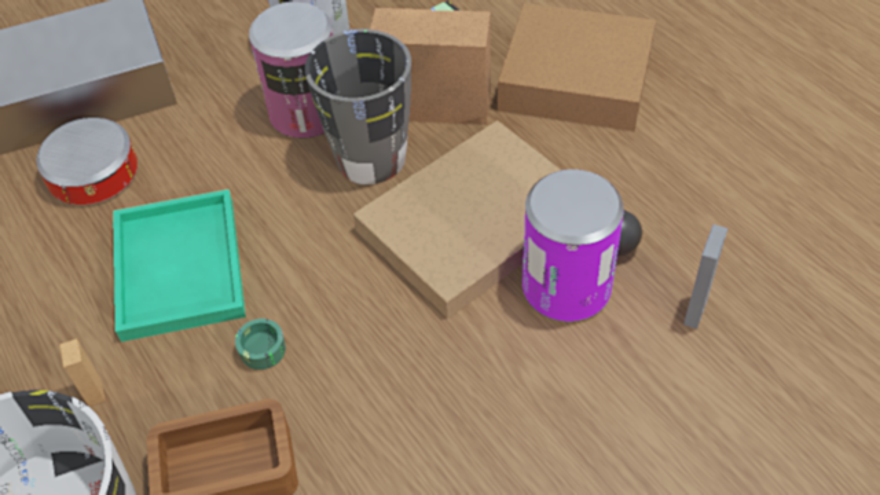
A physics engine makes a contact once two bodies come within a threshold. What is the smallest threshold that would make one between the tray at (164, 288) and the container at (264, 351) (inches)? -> Around 0.7 inches
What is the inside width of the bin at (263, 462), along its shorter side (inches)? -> Around 2.0 inches
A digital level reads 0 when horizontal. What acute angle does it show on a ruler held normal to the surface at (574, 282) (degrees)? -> Around 0 degrees
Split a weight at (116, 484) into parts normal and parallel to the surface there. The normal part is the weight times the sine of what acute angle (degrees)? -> Around 2 degrees
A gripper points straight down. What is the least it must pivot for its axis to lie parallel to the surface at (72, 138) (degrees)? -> Around 90 degrees
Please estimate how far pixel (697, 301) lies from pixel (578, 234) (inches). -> Around 4.8 inches
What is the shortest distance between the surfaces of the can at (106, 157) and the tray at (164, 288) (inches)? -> Around 1.1 inches
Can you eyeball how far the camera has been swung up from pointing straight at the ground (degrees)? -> Around 38 degrees
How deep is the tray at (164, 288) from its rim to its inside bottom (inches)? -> Around 0.5 inches
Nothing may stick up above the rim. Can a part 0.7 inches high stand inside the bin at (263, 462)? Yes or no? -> Yes
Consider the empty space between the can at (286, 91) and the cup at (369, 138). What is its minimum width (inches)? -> Around 0.4 inches
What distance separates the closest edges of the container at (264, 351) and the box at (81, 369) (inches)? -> Around 4.3 inches
